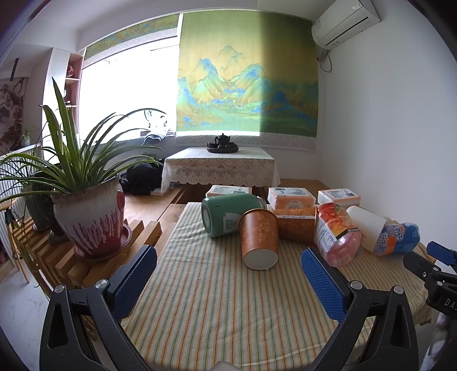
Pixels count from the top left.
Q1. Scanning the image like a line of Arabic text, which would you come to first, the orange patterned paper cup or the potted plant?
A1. the orange patterned paper cup

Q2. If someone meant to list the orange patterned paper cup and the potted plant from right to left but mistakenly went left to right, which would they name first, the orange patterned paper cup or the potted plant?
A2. the potted plant

